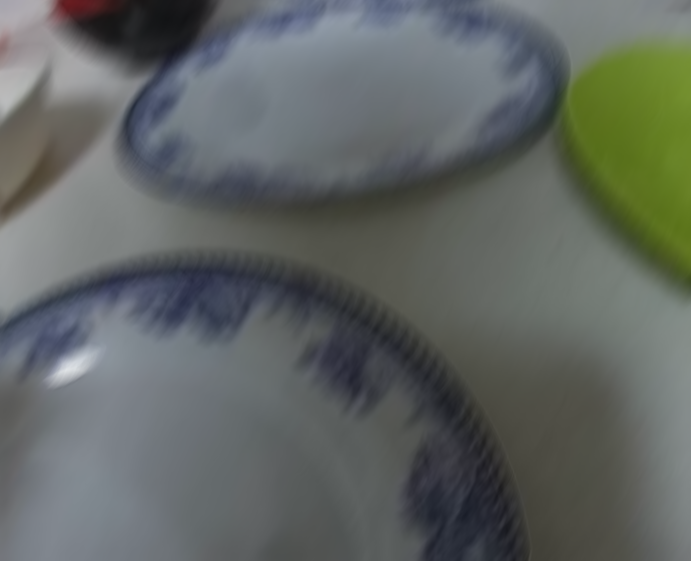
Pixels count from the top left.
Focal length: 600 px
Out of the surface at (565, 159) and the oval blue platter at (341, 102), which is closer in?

The surface at (565, 159).

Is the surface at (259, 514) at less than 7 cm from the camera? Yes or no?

No.

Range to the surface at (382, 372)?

14.6 cm.

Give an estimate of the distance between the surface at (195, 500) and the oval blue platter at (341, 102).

20.7 cm.

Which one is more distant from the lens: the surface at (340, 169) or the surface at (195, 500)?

The surface at (340, 169).

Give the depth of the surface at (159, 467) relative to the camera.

15.0 cm.

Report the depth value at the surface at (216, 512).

14.1 cm.

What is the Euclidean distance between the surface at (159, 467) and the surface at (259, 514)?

3.2 cm.

